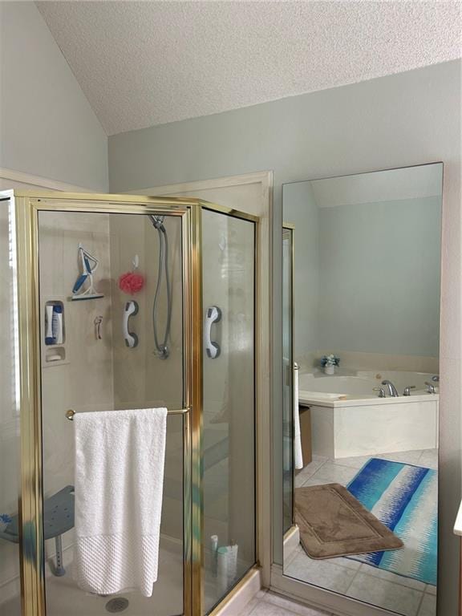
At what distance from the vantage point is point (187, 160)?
245 cm

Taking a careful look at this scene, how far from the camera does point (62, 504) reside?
1.77 m

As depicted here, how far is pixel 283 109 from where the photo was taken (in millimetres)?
2178

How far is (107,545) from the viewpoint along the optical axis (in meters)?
1.73

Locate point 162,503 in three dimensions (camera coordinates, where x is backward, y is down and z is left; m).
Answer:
(-1.84, 0.75, 0.26)

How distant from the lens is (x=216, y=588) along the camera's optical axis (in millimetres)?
2072

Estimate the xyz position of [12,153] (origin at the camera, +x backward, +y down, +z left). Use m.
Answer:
(-2.13, -0.69, 0.98)

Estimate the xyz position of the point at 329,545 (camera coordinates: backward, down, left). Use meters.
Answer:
(-2.12, 1.05, -0.44)

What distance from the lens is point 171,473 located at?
1856mm

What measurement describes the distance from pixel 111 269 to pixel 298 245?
2.82 ft

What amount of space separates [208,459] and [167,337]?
1.85 feet

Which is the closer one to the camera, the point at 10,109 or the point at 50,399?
the point at 50,399

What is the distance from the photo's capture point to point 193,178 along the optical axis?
7.99 ft

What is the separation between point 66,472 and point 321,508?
3.68 ft

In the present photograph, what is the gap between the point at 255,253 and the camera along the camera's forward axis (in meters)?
2.27

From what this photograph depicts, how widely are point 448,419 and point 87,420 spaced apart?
54.9 inches

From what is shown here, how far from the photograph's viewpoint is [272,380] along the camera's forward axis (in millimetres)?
2283

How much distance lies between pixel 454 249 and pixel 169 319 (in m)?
1.14

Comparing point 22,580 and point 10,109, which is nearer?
point 22,580

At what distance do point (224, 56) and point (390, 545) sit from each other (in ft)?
7.26
